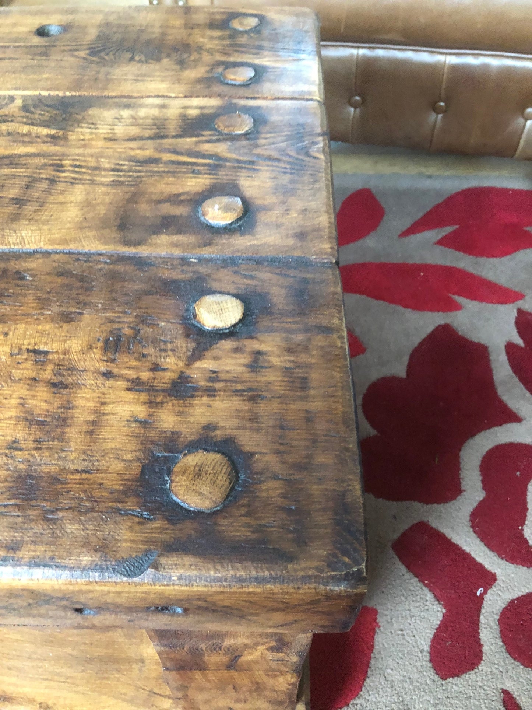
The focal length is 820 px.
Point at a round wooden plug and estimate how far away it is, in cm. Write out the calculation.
Position in the image: (202, 480)
Endpoints: (172, 493), (233, 467)
Span in pixels = √((233 − 172)² + (493 − 467)²) = 66 px
Real span ≈ 3.0 cm
Distance = focal length × real span / span in pixels = 820 × 3.0 / 66 = 37.3 cm
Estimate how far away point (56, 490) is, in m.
0.360
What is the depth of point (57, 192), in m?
0.496
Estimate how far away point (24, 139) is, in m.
0.539
